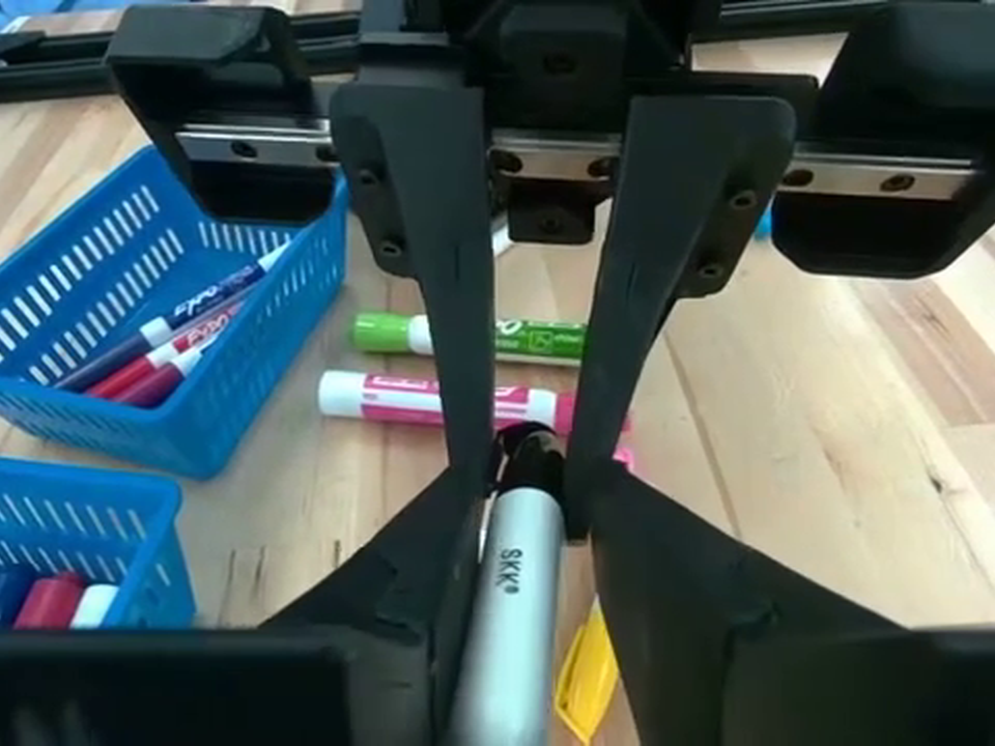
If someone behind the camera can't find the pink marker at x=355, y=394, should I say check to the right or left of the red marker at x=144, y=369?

right

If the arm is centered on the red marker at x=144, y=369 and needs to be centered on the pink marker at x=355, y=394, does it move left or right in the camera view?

right

